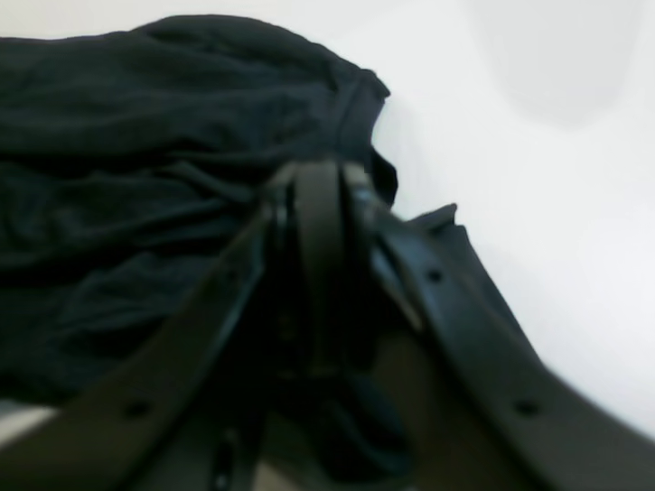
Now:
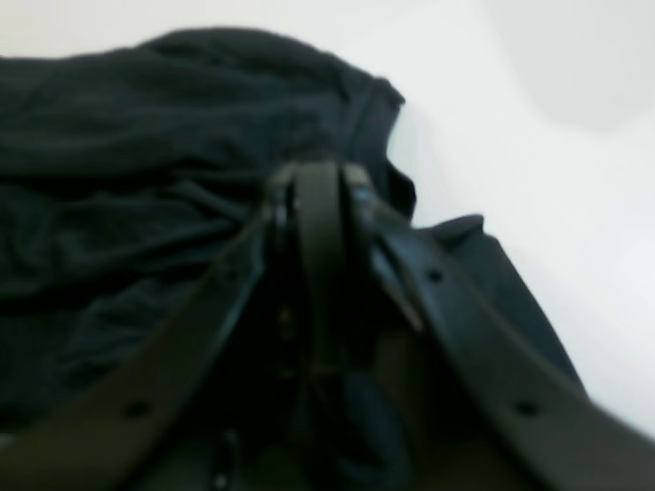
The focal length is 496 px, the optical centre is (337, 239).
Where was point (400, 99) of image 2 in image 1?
[386, 92]
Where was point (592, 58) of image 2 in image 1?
[567, 55]
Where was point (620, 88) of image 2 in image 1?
[592, 84]
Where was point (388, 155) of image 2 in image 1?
[372, 143]
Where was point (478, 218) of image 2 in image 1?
[453, 208]
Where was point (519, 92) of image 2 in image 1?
[497, 86]
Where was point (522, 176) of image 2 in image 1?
[496, 165]
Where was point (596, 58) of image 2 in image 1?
[572, 55]
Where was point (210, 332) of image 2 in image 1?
on the gripper
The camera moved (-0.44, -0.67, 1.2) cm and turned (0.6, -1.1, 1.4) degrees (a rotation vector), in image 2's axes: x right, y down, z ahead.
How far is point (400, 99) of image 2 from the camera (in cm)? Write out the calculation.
Match in image 1: (386, 92)
Lens distortion: small
Corrected for the turn = (386, 92) rotated by (-0.6, 1.1, -1.4) degrees = (392, 96)
Parallax in x = 392 - 400 = -8 px, too small to triangulate
Estimated depth ≈ 27.9 cm
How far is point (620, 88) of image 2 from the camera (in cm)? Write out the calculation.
Match in image 1: (592, 84)
Lens distortion: small
Corrected for the turn = (592, 84) rotated by (-0.6, 1.1, -1.4) degrees = (599, 82)
Parallax in x = 599 - 620 = -21 px
Pixels from centre = 599 - 337 = 262 px
Depth = (focal length × move right - pixels from centre × move ahead) / parallax = (496 × (-0.44) - 262 × 1.2) / (-21) = (-218.24 - 314.4) / (-21) = -532.64 / (-21) = 25.4 cm
